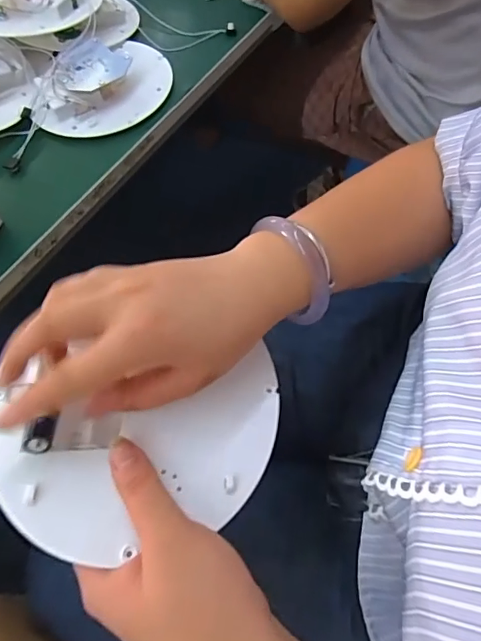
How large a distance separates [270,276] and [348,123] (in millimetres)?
493

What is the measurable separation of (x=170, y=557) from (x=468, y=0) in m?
0.571

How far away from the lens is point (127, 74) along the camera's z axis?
1.528 feet

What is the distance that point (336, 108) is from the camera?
0.670 metres

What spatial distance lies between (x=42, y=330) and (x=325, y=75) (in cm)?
59.8

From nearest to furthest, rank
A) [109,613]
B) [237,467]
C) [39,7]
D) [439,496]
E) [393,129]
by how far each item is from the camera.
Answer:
1. [439,496]
2. [109,613]
3. [237,467]
4. [39,7]
5. [393,129]

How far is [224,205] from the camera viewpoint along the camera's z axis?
3.596ft

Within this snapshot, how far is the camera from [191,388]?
27.1 cm

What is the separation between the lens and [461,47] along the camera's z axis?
0.510 metres

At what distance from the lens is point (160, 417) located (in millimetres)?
286

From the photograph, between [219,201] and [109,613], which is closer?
[109,613]

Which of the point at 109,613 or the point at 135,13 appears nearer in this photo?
the point at 109,613

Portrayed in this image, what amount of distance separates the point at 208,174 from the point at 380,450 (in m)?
0.872

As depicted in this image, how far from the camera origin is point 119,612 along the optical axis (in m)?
0.248

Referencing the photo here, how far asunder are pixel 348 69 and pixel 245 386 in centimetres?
54.8

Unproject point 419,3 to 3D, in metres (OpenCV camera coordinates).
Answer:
(0.220, -0.383, 0.505)

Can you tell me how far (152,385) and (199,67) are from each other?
388mm

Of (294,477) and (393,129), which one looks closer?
(294,477)

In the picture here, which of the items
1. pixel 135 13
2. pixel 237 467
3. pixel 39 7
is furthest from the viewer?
pixel 135 13

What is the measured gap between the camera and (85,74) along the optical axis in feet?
1.464

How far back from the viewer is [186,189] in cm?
105.2

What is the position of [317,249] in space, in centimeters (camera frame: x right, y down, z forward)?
(4.7, -4.5, 28.8)

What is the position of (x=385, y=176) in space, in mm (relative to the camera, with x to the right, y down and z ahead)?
(103, -103, 323)
